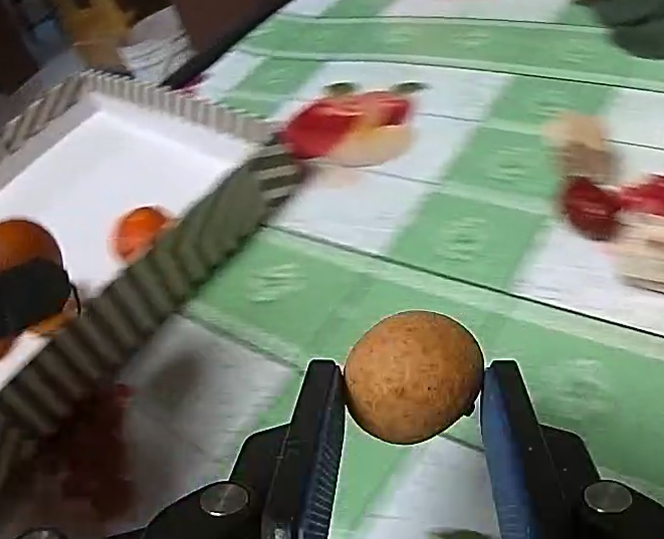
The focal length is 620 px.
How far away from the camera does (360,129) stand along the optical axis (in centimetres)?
32.8

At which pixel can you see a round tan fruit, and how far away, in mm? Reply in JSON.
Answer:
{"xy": [414, 377], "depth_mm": 111}

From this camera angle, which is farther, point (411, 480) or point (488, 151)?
point (488, 151)

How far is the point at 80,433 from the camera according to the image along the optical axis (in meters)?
0.243

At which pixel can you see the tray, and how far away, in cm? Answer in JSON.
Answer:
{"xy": [156, 155], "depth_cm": 36.6}

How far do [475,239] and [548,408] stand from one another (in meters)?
0.083

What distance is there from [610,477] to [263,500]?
0.123 meters

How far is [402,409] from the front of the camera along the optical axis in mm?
112

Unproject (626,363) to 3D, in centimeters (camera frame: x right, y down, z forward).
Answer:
(9.5, 3.2, 18.4)

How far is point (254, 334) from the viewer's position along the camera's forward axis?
0.824 feet

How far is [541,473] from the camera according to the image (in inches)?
3.31

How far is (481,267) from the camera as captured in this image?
234 millimetres

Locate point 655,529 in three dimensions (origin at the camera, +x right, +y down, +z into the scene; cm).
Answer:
(4.1, 3.5, 6.8)

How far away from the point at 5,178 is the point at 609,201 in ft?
1.265

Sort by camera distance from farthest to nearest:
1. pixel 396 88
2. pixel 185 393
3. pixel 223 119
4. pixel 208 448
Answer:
pixel 396 88 > pixel 223 119 > pixel 185 393 > pixel 208 448

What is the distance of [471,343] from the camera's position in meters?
0.118

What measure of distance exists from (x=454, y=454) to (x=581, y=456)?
10.1 centimetres

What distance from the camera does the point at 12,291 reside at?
158mm

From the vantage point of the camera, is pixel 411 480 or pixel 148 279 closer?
pixel 411 480
